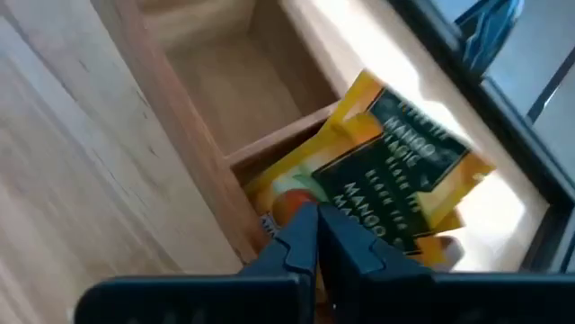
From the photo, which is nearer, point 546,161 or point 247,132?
point 247,132

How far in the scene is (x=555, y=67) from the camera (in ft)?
6.681

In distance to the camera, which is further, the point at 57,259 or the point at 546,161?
the point at 546,161

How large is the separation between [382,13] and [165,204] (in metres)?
0.217

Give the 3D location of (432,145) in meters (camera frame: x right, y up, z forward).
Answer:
(0.057, 0.007, 0.120)

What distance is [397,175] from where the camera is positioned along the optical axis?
12.1 cm

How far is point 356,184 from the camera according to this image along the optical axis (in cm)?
12.3

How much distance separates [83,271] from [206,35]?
0.437ft

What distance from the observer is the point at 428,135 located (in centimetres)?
12.1

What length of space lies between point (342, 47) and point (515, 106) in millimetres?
153

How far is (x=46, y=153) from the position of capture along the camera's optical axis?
0.435ft

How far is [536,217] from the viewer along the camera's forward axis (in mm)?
245

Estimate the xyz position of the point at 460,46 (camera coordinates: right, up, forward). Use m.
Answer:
(0.134, 0.094, 0.234)

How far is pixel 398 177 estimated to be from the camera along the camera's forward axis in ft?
0.398

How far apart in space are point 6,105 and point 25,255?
0.222ft

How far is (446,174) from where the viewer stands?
0.119m

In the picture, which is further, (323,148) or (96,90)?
(96,90)
